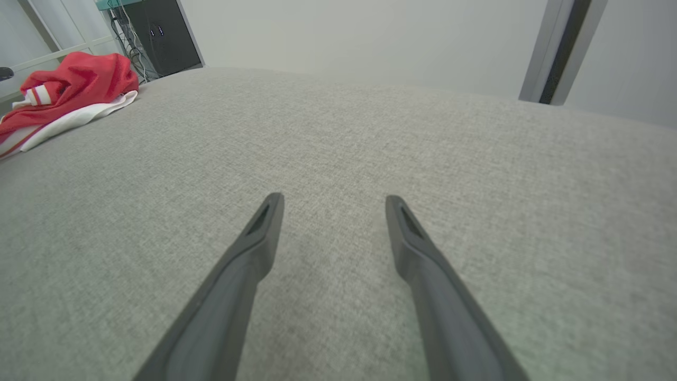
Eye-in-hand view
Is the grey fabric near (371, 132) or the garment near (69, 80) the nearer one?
the grey fabric
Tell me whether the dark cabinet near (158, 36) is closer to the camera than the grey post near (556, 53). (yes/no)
no
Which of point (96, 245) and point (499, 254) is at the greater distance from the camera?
point (96, 245)
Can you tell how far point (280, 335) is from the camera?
3.4 inches
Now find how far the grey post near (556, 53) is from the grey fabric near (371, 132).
16.6 inches
